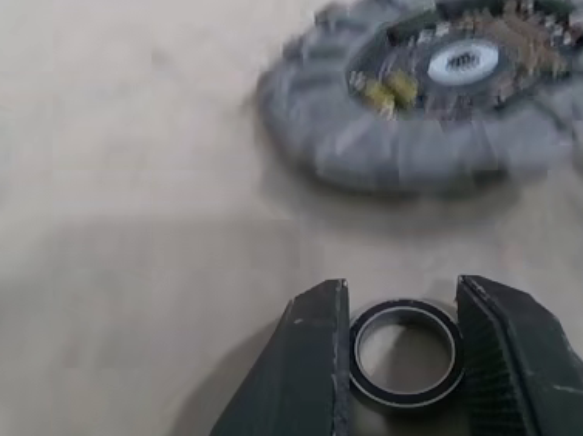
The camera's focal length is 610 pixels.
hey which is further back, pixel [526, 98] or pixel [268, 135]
pixel [268, 135]
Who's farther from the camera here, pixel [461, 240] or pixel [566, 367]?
pixel [461, 240]
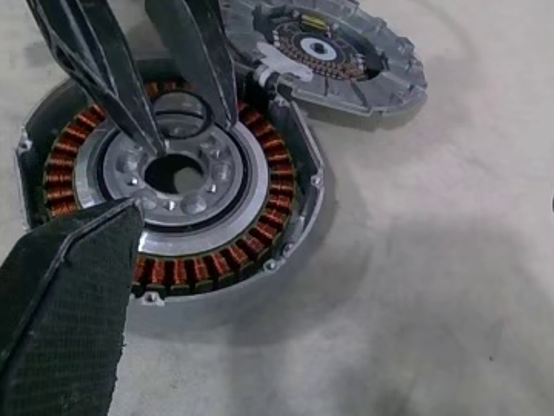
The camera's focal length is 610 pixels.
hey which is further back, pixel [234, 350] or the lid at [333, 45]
lid at [333, 45]
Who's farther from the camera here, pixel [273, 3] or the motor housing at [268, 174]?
pixel [273, 3]
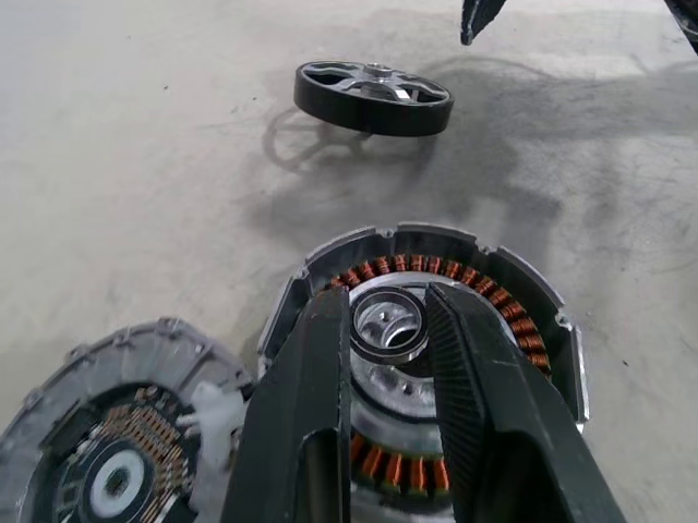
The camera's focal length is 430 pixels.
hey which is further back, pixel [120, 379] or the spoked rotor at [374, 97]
spoked rotor at [374, 97]
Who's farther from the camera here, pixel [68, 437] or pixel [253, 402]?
pixel [68, 437]
